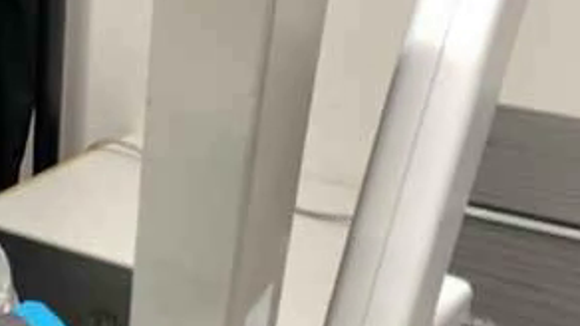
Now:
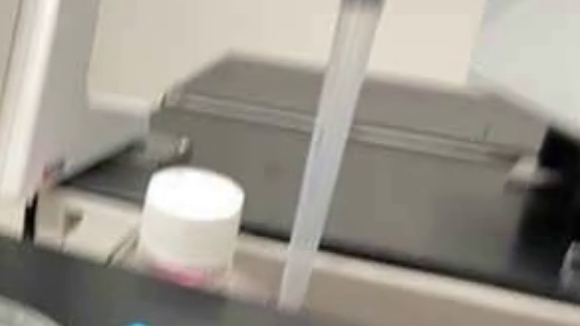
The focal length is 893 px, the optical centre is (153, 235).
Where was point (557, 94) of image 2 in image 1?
out of view
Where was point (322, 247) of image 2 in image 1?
out of view
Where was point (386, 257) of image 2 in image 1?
out of view
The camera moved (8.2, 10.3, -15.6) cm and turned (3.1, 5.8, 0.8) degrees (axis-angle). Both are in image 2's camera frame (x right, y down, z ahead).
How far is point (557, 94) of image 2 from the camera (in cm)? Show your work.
Match in image 1: out of view, so can't triangulate
Estimated depth ≈ 44.1 cm
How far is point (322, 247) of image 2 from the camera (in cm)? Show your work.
Match in image 1: out of view, so can't triangulate
Estimated depth ≈ 38.5 cm
